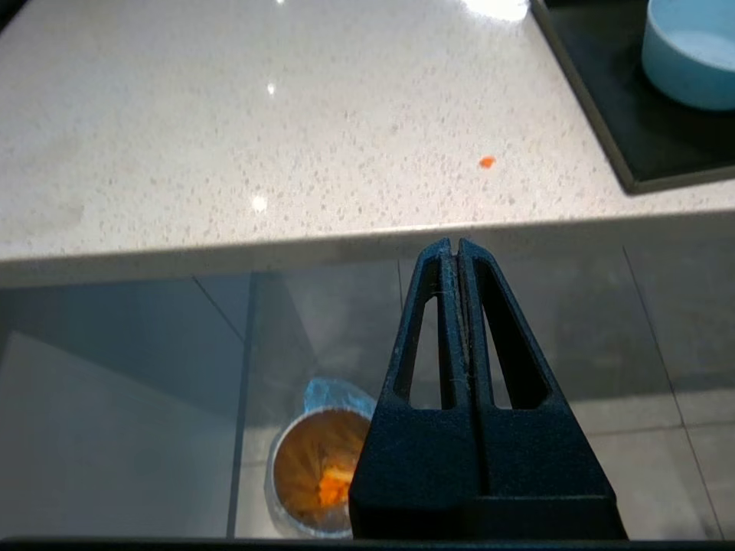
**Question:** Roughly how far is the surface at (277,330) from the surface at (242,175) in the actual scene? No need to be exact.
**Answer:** 87 cm.

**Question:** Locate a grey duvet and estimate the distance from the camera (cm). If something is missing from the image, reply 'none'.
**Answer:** none

